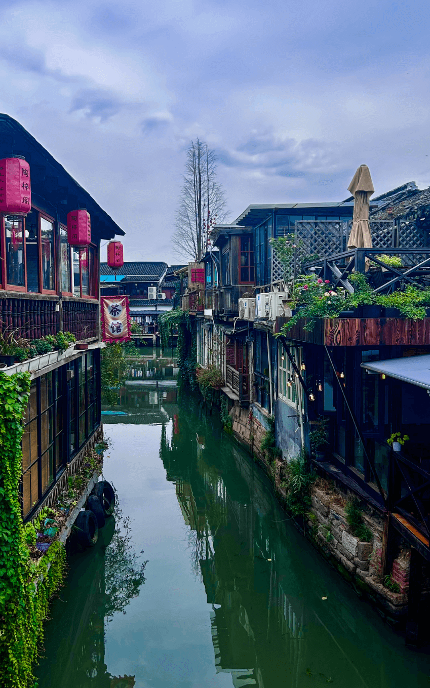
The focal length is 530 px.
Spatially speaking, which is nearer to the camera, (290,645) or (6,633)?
(6,633)

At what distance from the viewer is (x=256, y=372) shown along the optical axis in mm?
20130

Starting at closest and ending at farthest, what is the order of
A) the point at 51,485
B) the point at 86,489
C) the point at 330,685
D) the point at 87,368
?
1. the point at 330,685
2. the point at 51,485
3. the point at 86,489
4. the point at 87,368

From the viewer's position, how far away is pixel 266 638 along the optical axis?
954 cm

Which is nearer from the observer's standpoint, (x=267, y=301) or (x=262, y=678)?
(x=262, y=678)

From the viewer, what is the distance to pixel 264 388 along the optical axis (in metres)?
18.8

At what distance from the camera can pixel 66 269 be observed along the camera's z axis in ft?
42.9

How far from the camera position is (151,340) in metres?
64.6

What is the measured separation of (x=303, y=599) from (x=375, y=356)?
508 centimetres

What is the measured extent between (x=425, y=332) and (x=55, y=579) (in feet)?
25.5

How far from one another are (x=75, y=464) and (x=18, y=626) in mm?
6841

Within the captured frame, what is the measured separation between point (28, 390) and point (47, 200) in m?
5.65

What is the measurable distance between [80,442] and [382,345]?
8.68 m

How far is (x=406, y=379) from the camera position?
24.8ft

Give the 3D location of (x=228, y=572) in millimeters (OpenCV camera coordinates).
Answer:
(309, 5166, 11983)

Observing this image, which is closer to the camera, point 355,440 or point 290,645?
point 290,645

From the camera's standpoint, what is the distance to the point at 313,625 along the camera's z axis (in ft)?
32.0

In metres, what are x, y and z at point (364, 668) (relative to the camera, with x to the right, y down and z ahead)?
(2.40, 5.21, 8.52)

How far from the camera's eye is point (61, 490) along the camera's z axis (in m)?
11.5

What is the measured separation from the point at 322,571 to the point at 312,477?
87.2 inches

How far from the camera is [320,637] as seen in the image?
9395 millimetres

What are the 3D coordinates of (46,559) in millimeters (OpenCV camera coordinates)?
(-2664, 3411, 8372)

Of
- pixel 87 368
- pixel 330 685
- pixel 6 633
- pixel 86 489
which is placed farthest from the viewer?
pixel 87 368
